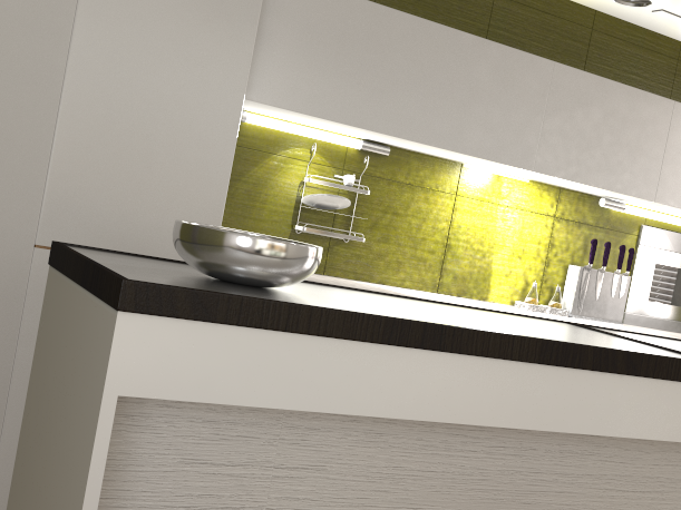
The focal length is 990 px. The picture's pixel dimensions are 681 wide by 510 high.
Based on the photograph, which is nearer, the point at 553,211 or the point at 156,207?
the point at 156,207

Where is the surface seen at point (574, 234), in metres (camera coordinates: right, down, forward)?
(1.04, -0.09, 4.32)

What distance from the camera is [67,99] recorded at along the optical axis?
2907 mm

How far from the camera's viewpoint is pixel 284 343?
5.90 ft

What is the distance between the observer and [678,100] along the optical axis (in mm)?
4494

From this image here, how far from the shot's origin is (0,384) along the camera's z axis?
2.91 metres

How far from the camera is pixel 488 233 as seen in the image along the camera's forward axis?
4.13m

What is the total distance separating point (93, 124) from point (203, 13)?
473mm

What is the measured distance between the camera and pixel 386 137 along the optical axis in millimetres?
3594

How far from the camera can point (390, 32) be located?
11.4 ft

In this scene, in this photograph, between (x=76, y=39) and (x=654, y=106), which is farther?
(x=654, y=106)

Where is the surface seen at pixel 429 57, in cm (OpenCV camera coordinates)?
(32, -71, 354)

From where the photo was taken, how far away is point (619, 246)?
14.6 ft

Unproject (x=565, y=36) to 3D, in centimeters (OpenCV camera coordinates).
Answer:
(96, -94, 419)

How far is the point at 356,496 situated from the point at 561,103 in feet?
7.13

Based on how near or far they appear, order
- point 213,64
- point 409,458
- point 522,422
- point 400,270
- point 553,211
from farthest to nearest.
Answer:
point 553,211 > point 400,270 > point 213,64 > point 409,458 > point 522,422

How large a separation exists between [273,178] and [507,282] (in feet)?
3.79

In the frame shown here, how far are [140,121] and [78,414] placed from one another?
54.6 inches

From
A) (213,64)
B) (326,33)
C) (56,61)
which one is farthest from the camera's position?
(326,33)

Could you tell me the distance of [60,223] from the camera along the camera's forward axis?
9.63ft

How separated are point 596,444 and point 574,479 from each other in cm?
10

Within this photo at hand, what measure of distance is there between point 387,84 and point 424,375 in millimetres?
1759

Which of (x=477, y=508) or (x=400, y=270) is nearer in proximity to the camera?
(x=477, y=508)
